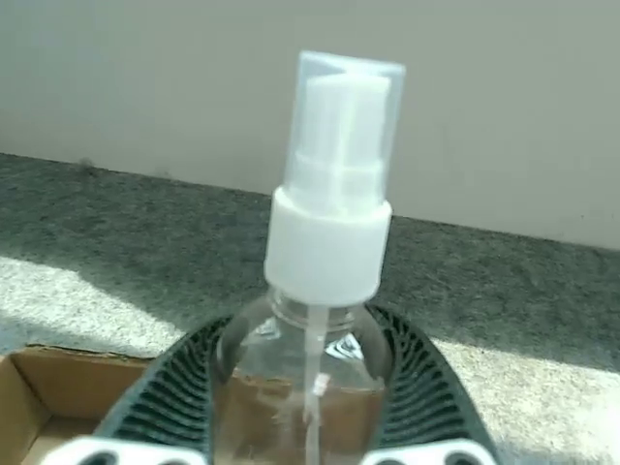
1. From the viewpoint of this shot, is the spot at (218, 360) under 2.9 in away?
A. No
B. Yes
A.
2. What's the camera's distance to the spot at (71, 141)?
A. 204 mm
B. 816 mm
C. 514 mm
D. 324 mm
D.
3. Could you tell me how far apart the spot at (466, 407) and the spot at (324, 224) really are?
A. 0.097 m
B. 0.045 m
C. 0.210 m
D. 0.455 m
B.
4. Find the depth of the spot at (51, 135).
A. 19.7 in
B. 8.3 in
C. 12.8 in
C.
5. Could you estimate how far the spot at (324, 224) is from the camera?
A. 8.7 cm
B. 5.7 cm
A.
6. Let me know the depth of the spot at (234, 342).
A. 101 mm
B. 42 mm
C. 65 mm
A.
